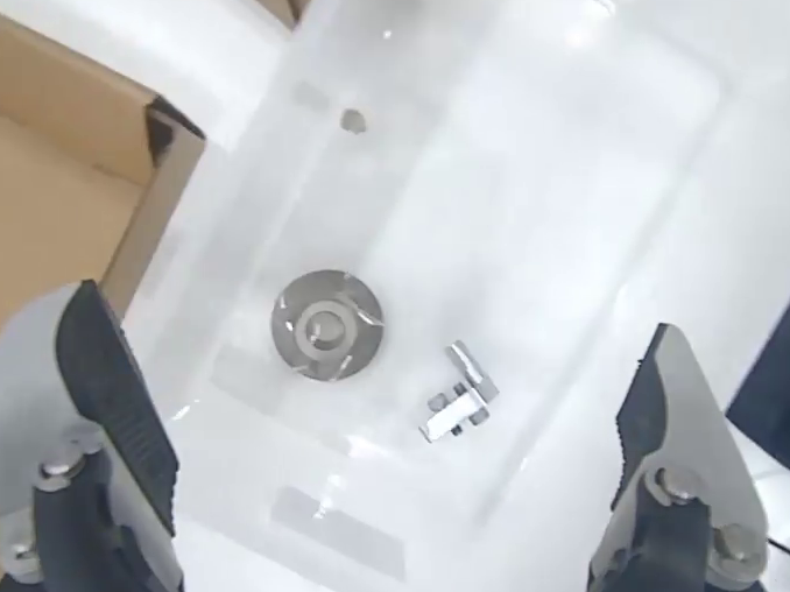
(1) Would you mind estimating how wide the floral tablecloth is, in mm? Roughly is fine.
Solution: not found
(2) depth from camera for the small metal clip
(Unit: mm) Roughly is fine.
Solution: 277 millimeters
(3) Measured side to side, is the metal flange larger than 40 millimeters? Yes or no?
Solution: yes
